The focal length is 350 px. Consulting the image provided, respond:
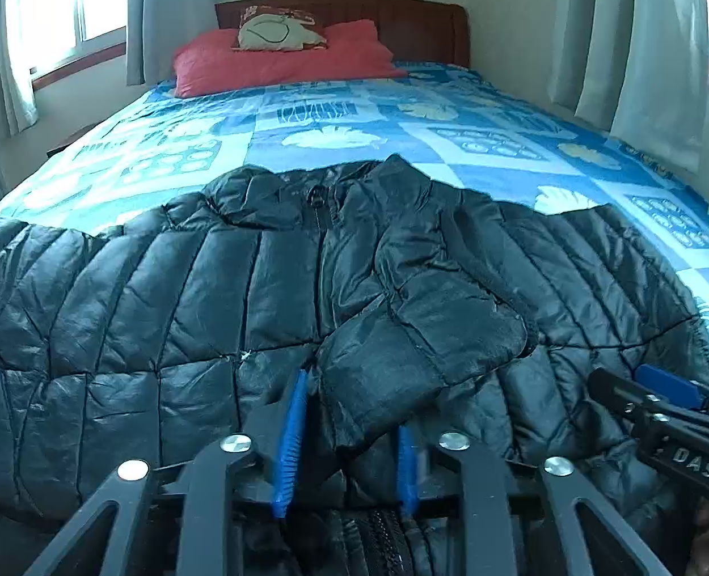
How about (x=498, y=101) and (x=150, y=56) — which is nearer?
(x=498, y=101)

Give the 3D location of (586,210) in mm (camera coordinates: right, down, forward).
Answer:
(217, -72, 267)

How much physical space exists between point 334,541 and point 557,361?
14.7cm

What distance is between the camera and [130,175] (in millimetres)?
410

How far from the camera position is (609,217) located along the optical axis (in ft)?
0.84

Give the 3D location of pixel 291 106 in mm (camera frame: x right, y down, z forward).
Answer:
(-135, -395, 676)

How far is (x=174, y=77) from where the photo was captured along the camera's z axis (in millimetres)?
1183

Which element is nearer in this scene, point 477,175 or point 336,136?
point 477,175

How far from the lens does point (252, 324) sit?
18.0 cm

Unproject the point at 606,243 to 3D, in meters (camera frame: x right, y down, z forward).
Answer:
(0.214, -0.038, 0.238)

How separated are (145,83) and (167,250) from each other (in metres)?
1.54

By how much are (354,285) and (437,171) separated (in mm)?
255

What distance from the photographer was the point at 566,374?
0.532 ft

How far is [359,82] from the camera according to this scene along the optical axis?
0.96 meters

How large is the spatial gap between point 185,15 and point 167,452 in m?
1.68

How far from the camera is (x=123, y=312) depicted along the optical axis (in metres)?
0.17

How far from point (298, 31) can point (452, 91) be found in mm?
604

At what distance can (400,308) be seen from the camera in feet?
0.56

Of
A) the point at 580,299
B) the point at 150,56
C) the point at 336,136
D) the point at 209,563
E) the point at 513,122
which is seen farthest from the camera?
the point at 150,56

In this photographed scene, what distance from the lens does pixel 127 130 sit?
2.204 ft

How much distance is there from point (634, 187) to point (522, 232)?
1.334 feet

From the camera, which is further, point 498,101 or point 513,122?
point 498,101

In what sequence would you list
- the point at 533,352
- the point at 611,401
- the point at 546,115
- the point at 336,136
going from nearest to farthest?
the point at 611,401
the point at 533,352
the point at 336,136
the point at 546,115
